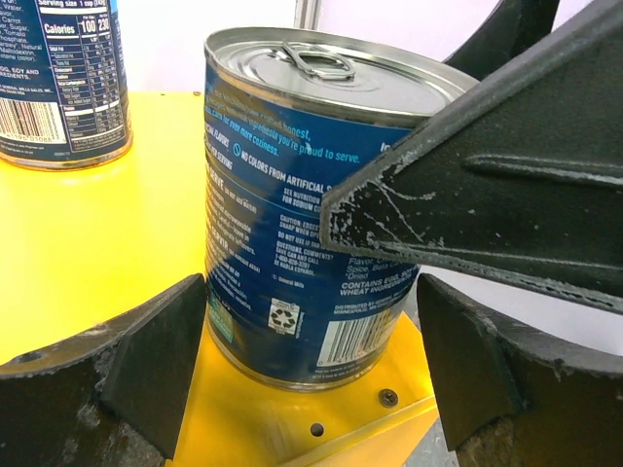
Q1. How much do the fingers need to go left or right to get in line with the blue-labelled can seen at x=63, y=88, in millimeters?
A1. Roughly 136 millimeters left.

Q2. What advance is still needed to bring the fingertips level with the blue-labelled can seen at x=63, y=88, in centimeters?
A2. Still 11.4 centimeters.

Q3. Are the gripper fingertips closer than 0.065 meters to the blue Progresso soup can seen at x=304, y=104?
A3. no

